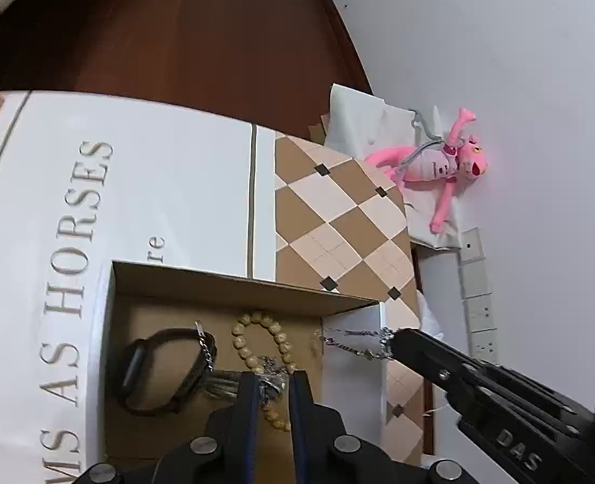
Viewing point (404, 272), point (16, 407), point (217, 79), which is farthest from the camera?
point (217, 79)

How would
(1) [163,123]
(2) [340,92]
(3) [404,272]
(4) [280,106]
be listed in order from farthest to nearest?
(4) [280,106] > (2) [340,92] > (3) [404,272] > (1) [163,123]

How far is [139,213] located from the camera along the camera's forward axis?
229mm

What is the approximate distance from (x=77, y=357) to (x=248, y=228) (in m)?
0.166

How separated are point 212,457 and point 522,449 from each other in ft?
0.330

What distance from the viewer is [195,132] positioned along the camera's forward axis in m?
0.278

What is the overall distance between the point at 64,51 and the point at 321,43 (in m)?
1.047

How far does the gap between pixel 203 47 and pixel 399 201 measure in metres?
0.939

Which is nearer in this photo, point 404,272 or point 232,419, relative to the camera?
point 232,419

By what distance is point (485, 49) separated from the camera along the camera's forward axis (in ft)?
2.362

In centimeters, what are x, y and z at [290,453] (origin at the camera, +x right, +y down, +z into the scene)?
(-0.3, 16.2, 21.8)

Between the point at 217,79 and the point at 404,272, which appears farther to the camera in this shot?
the point at 217,79

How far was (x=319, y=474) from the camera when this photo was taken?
0.064m

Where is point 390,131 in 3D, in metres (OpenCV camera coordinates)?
(0.264, -0.319, 0.876)

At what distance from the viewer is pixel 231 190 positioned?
0.905 ft

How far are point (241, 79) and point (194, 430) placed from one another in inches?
40.53

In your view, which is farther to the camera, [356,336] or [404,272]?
[404,272]

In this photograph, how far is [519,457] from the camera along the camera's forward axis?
0.245 ft

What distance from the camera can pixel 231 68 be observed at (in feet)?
3.196

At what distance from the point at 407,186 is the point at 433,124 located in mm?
210

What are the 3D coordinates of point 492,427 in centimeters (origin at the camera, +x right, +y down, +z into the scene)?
(7.5, 6.5, 9.3)

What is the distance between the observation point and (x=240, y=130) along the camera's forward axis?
0.999 ft

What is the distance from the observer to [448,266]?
84.1 cm
